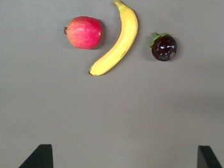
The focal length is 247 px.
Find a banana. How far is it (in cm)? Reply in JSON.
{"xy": [120, 40], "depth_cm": 57.5}
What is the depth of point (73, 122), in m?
0.649
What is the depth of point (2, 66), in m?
0.636
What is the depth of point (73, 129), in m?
0.652
